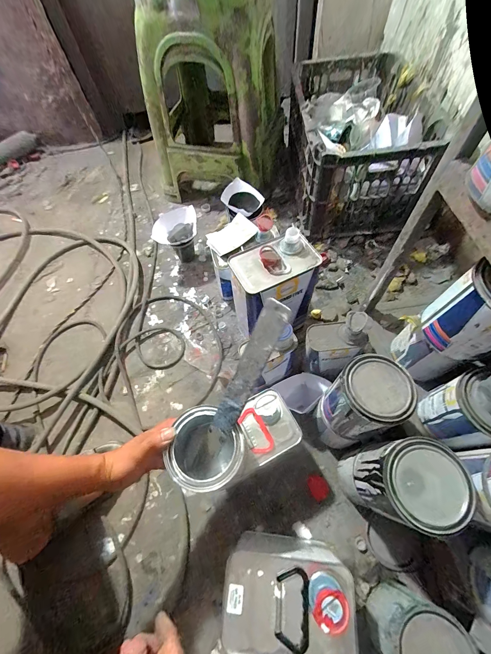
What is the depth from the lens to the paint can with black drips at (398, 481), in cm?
39.1
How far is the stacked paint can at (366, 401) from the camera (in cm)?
46.2
